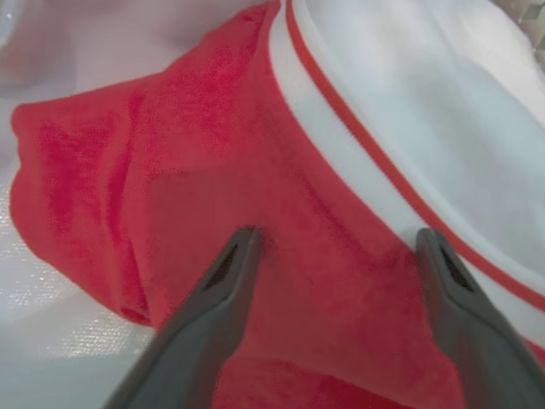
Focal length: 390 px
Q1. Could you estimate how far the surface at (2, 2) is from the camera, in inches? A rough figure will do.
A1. 5 in

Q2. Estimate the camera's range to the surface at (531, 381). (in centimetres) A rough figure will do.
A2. 6 cm

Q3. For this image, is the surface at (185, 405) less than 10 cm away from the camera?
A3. yes

